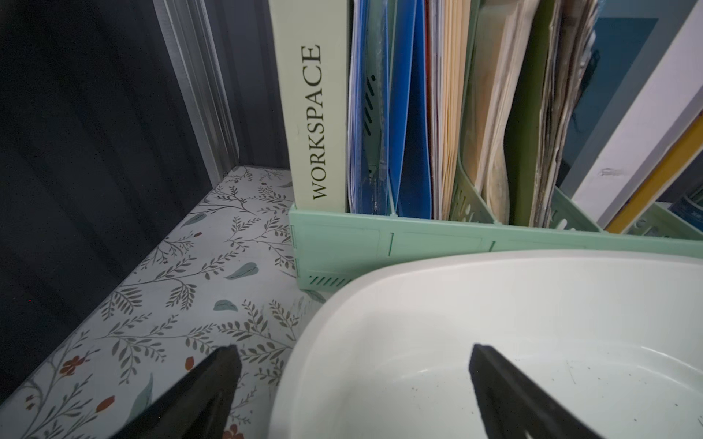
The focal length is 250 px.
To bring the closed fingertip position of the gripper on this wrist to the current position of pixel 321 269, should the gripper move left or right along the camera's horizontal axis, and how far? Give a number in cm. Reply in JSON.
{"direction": "left", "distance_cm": 2.7}

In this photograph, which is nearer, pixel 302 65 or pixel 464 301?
pixel 302 65

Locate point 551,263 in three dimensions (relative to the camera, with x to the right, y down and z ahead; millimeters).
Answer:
(133, 27, 163)

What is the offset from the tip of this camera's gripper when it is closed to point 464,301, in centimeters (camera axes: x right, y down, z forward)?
(7.6, 0.1, 7.0)

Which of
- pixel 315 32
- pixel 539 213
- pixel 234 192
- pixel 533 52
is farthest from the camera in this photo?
pixel 234 192

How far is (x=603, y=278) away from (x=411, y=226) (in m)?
0.133

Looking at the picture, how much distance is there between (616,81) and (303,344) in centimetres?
27.6

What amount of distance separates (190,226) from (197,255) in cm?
5.5

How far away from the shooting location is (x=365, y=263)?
0.217 meters

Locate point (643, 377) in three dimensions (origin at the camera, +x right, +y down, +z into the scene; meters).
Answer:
(0.227, 0.115, 0.191)

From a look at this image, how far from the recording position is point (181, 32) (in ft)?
1.103

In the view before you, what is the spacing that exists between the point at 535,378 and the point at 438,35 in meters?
0.242

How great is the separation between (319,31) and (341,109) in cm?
3.9

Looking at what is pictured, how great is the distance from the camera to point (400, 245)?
20.2cm

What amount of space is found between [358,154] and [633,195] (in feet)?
0.803

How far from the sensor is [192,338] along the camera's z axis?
20.3 centimetres

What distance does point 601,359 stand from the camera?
200 millimetres

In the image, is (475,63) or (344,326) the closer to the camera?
(344,326)

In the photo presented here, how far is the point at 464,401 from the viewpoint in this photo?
174 millimetres

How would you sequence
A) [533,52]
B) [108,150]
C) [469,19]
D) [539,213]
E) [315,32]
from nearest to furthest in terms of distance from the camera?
[315,32] → [533,52] → [469,19] → [539,213] → [108,150]

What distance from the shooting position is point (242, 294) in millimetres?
236

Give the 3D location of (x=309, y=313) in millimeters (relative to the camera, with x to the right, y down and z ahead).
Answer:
(-38, 80, 224)

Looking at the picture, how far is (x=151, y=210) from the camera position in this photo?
313 mm

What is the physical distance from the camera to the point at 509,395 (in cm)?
7.2

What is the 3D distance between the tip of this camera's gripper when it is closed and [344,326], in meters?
0.041

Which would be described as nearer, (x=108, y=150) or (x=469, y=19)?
(x=469, y=19)

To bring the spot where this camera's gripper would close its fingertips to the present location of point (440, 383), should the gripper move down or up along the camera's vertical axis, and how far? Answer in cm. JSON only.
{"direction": "down", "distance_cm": 6.3}
